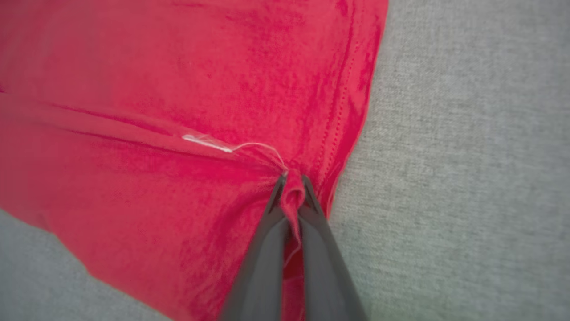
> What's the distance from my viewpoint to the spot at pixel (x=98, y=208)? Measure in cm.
approximately 12.0 cm
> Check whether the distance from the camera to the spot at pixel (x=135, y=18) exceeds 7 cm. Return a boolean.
true
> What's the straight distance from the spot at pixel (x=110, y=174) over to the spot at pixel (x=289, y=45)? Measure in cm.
approximately 12.5 cm
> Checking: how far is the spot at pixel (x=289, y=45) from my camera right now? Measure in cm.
approximately 11.7 cm
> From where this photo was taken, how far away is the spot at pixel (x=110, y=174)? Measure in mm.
approximately 124 mm
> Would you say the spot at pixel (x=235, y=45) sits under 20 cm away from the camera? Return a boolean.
true
